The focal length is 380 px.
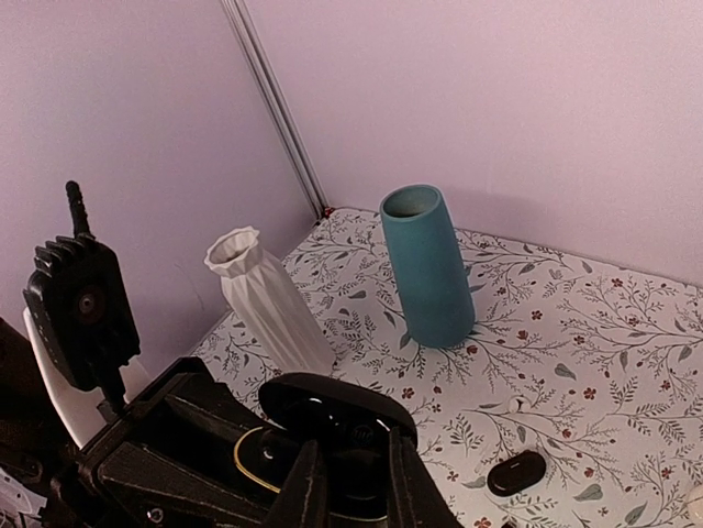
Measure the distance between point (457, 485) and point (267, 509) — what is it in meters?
0.343

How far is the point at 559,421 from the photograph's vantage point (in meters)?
0.365

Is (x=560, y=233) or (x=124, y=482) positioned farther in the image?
(x=560, y=233)

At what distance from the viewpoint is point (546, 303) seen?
0.494 metres

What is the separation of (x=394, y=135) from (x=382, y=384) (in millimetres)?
408

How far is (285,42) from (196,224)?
386 millimetres

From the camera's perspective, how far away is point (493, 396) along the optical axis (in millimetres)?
422

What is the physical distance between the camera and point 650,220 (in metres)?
0.412

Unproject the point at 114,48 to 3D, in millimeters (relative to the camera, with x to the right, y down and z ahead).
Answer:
(-394, -351, 465)

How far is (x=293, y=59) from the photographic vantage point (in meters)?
0.633

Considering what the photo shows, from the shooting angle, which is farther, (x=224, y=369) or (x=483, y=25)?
(x=224, y=369)

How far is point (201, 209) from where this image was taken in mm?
677

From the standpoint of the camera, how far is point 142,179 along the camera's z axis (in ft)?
1.876

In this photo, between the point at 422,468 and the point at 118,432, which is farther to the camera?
the point at 118,432

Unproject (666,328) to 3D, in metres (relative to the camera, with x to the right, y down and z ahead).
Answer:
(0.430, 0.092, 0.385)

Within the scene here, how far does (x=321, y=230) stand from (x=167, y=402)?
0.685 meters

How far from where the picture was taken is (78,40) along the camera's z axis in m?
0.413
